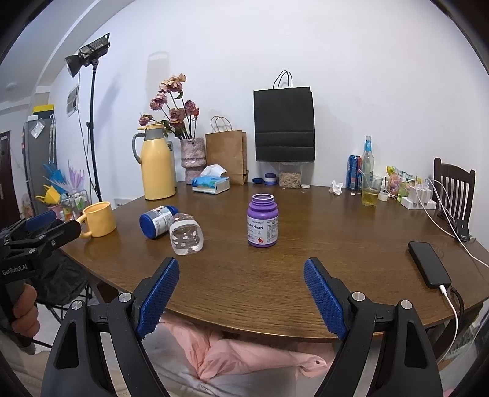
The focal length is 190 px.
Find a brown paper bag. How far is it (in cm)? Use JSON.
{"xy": [225, 146], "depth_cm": 87.4}
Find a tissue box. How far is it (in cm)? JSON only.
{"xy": [214, 185], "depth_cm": 73.5}
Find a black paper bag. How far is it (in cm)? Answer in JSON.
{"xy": [284, 112], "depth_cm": 68.5}
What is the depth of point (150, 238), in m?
0.408
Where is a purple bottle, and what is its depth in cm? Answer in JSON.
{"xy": [262, 211], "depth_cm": 35.1}
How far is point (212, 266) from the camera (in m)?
0.320
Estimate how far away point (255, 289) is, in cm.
26.1
